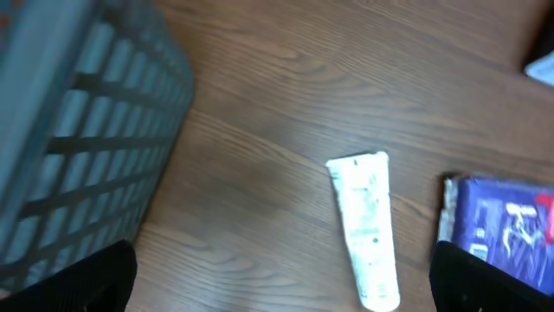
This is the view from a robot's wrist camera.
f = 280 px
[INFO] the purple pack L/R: right
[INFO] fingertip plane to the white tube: 237 millimetres
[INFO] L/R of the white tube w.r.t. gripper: right
